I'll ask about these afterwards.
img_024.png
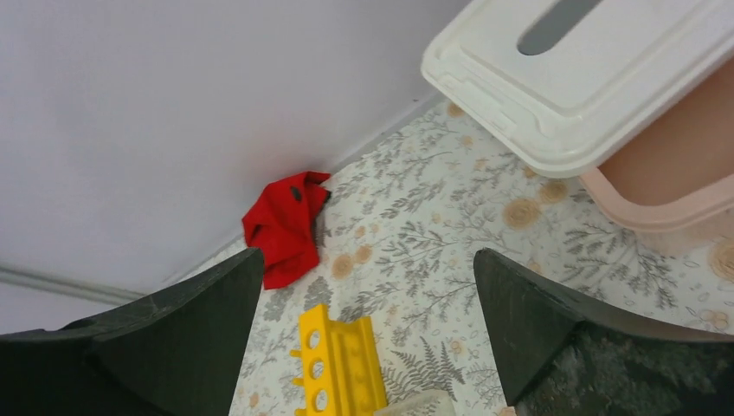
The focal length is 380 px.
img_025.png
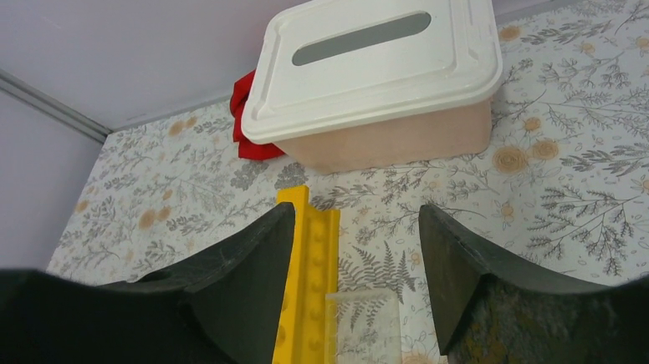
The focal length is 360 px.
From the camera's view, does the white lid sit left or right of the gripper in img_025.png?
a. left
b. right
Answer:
b.
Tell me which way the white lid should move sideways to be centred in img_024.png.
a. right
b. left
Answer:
b.
